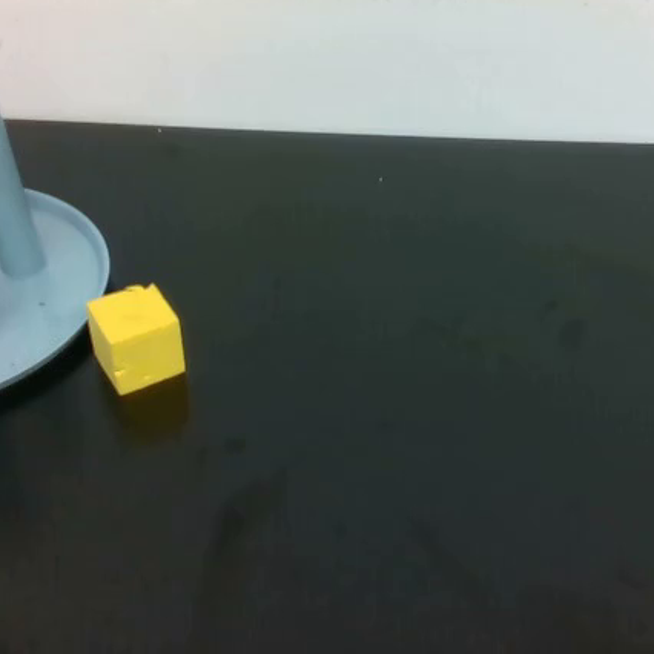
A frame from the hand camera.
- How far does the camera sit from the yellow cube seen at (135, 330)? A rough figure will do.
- It's 37 cm away.
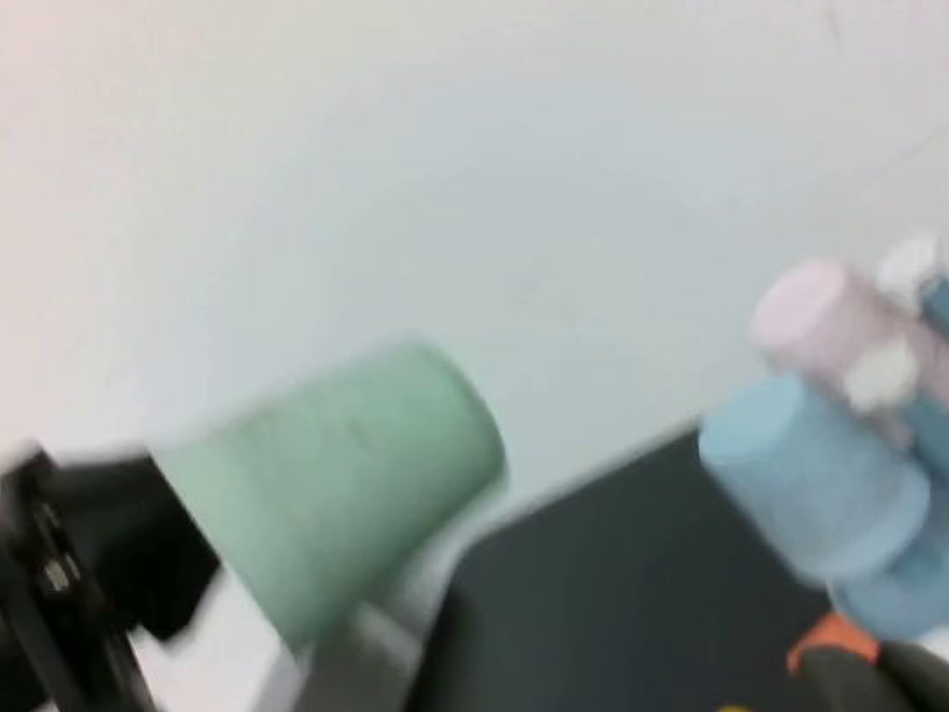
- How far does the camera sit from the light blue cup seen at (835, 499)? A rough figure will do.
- It's 38 cm away.
